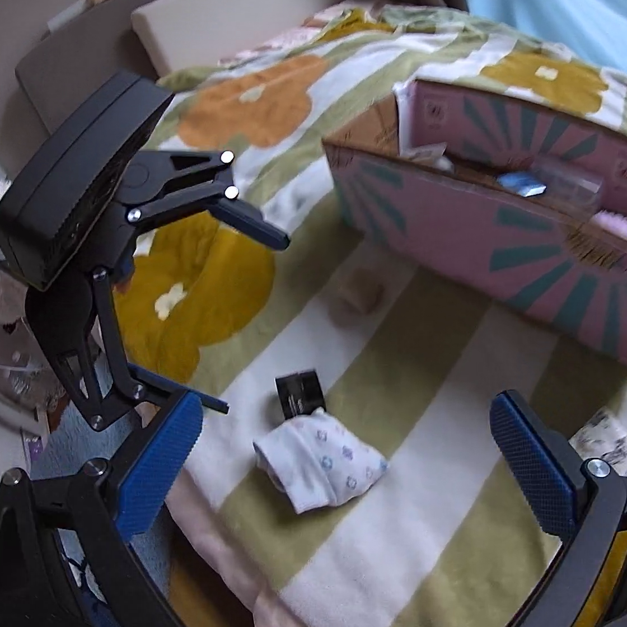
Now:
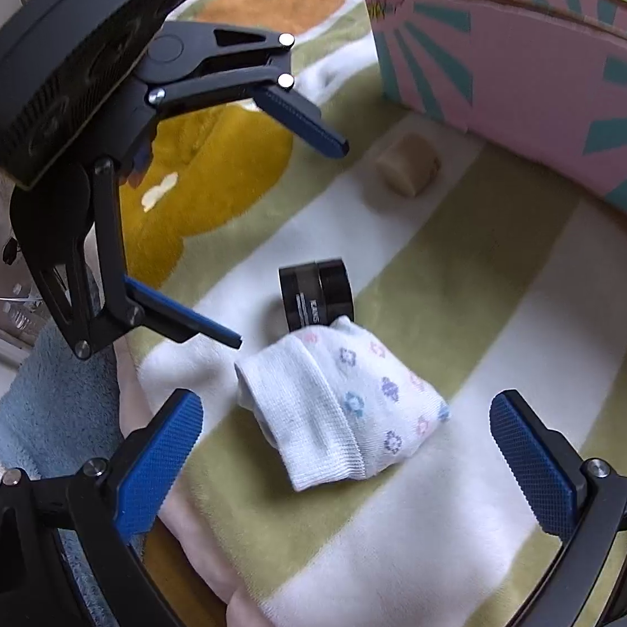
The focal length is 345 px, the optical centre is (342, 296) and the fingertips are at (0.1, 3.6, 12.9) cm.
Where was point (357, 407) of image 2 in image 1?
[329, 464]
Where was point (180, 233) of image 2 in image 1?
[196, 342]
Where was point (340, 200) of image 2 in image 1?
[313, 318]
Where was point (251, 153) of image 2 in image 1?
[244, 276]
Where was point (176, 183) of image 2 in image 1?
[185, 297]
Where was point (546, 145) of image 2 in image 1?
[462, 267]
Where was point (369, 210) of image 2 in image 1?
[333, 326]
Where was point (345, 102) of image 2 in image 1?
[314, 226]
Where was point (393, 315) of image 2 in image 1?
[352, 403]
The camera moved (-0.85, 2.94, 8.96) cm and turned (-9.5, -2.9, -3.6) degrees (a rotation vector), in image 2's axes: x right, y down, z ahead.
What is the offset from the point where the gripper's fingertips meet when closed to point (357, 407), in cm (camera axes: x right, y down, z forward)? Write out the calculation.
In image 1: (329, 464)
Lens distortion: too large to triangulate
Depth by eye: about 11.2 cm
Right of the camera = (x - centre x) * depth / focal length = (357 - 342) * 11.2 / 345 = 0.5 cm
Down from the camera = (y - centre y) * depth / focal length = (407 - 296) * 11.2 / 345 = 3.6 cm
Offset = (right, down, depth) - fingertips = (0.5, 3.6, 11.2) - (0.1, 3.6, 12.9) = (0.4, 0.0, -1.7) cm
Between the fingers? yes
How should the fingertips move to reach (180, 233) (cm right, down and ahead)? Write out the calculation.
In image 1: (196, 342)
Lens distortion: too large to triangulate
Depth by eye: about 22.3 cm
Right of the camera: about -11.6 cm
Down from the camera: about -4.5 cm
Offset = (right, down, depth) - fingertips = (-11.6, -4.5, 22.3) - (0.1, 3.6, 12.9) = (-11.7, -8.1, 9.4) cm
Between the fingers? no
